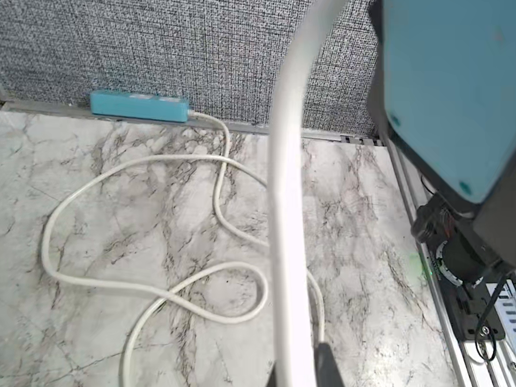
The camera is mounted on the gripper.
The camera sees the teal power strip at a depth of 54 centimetres.
